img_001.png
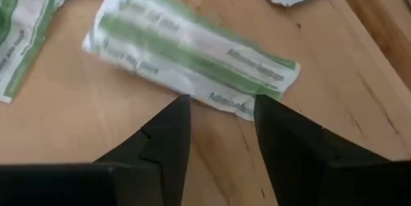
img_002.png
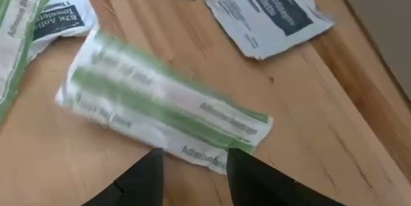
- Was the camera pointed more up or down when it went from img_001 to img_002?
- Up
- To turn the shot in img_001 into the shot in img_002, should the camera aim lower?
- No
